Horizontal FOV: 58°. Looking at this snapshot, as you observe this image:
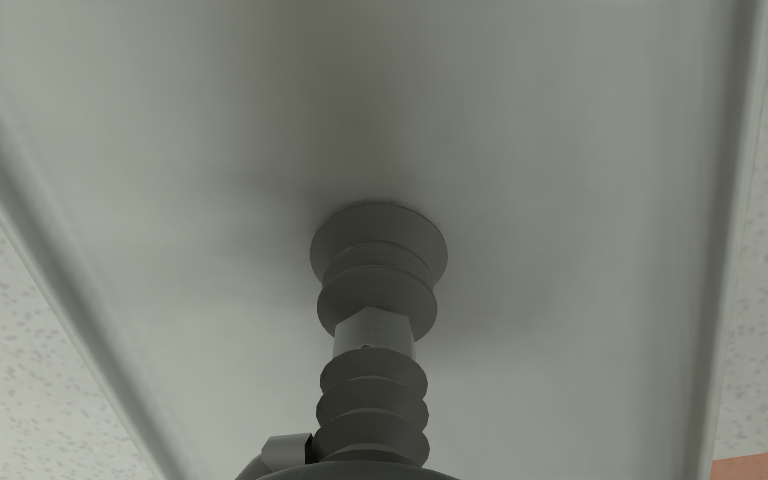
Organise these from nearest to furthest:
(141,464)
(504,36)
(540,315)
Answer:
(504,36) → (540,315) → (141,464)

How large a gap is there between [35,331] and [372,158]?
0.146 meters

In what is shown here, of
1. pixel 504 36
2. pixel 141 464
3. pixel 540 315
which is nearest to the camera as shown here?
pixel 504 36

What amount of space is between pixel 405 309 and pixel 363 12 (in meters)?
0.046

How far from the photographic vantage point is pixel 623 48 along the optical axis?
0.329 feet

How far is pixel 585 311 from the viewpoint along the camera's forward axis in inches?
5.12

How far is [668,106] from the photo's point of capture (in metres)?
0.105

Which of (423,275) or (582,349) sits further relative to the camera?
(582,349)

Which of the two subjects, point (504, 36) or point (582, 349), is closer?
point (504, 36)

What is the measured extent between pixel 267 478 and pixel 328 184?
5.6cm

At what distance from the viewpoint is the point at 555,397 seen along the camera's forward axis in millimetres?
144

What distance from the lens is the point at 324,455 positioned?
9.2 centimetres

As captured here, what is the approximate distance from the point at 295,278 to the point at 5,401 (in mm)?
153

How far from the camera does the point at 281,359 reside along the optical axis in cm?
14.0

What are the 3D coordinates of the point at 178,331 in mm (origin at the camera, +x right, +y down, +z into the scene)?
(-41, 18, 137)

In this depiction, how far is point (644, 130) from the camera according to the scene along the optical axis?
0.108 m

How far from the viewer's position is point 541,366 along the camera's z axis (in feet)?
0.456

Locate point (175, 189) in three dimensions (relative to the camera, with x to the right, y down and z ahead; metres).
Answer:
(-0.036, -0.009, 0.117)

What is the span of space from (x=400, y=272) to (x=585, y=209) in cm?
3.4

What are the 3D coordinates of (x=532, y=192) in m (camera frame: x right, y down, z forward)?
(0.025, -0.008, 0.115)

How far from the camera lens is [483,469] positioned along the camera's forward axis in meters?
0.159

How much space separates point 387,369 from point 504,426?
63mm

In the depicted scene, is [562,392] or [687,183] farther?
[562,392]
